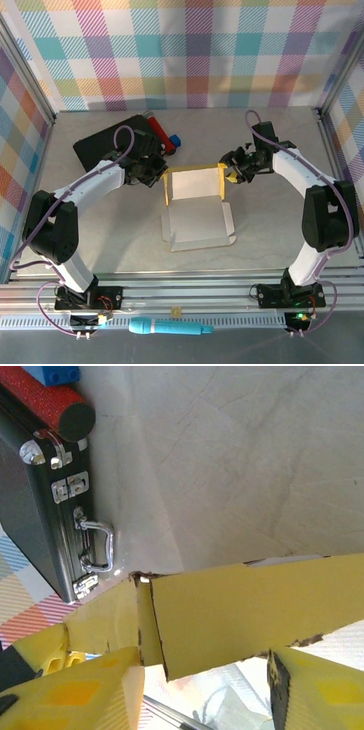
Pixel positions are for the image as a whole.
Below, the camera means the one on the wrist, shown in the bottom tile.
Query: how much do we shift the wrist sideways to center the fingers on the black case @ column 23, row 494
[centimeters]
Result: left 19.7 centimeters
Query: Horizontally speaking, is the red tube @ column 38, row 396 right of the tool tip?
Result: no
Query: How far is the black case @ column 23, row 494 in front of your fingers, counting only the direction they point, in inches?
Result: 9.8 inches
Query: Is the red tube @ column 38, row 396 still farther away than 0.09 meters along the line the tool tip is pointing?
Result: yes
